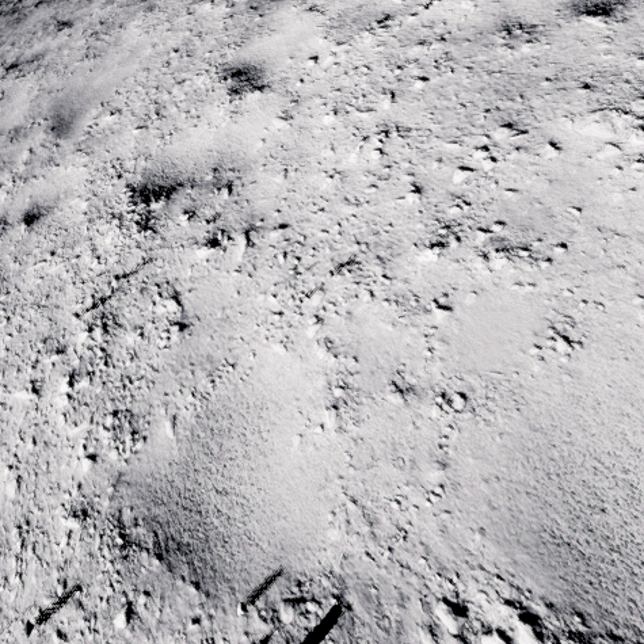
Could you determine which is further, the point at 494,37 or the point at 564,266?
the point at 494,37

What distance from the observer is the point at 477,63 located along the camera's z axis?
85.8 inches

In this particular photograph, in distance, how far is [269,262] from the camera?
7.31 ft

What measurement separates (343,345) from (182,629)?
1.17 m

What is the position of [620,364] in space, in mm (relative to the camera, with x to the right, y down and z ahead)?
(955, 134, 1320)

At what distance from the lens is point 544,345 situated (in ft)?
4.74

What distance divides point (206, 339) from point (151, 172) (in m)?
1.65

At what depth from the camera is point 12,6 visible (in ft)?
37.1

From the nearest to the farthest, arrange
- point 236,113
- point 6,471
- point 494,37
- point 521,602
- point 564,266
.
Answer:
1. point 521,602
2. point 564,266
3. point 494,37
4. point 6,471
5. point 236,113

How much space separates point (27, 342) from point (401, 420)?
8.24 ft

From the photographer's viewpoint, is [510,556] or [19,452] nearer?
[510,556]

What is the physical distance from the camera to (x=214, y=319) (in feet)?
7.30

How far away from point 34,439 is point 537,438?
2.46 metres

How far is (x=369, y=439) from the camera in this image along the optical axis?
1.59 metres

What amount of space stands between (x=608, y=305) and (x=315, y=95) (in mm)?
2134

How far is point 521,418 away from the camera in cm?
138

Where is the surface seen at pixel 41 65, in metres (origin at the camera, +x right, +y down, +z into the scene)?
(-3.78, -3.49, 6.12)

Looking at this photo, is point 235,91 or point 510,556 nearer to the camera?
point 510,556

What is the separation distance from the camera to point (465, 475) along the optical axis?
1386 millimetres

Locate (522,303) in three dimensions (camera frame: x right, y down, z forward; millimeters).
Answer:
(740, -70, 1537)

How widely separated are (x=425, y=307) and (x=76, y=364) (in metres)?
2.01

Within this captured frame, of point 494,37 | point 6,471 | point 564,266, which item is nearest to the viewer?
point 564,266

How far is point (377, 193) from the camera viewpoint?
2.10m
